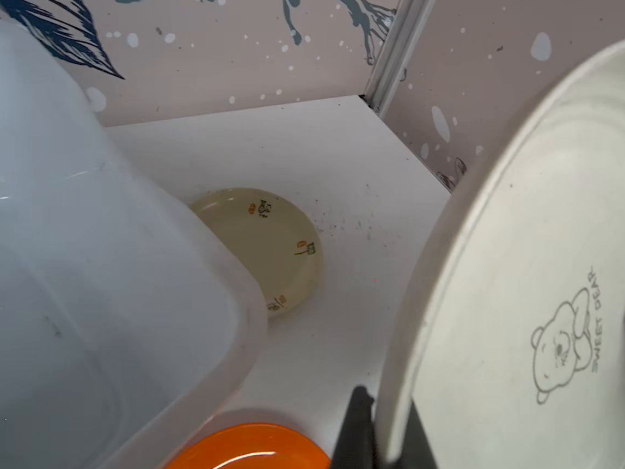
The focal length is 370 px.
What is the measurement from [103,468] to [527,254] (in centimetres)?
17.1

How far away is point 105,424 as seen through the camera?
298 mm

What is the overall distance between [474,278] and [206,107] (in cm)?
51.0

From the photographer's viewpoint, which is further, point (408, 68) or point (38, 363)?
point (408, 68)

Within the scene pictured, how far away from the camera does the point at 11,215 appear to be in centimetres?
37.1

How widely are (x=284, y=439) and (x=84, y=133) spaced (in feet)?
0.805

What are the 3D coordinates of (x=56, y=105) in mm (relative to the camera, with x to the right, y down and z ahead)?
(-165, -81, 270)

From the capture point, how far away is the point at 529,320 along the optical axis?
0.121m

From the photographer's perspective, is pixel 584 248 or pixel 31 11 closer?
pixel 584 248

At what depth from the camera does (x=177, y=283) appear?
9.59 inches

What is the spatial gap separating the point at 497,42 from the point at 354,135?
256 mm

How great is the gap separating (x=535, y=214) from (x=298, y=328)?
0.962 feet

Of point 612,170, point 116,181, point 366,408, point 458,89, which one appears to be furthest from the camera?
point 458,89

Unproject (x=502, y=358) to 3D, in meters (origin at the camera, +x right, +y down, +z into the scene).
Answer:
(0.064, 0.039, 0.118)

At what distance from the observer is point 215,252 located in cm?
22.7

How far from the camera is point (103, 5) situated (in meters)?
0.393

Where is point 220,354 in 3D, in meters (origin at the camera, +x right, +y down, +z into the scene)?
(-0.042, 0.054, 0.198)

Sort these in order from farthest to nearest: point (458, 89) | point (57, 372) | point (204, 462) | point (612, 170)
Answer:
point (458, 89)
point (57, 372)
point (204, 462)
point (612, 170)

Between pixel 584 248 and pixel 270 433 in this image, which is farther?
pixel 270 433

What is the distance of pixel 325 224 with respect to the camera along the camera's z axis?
464 millimetres

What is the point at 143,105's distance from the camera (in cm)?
48.9

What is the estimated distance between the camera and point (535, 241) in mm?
114

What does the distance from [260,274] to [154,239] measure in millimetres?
164
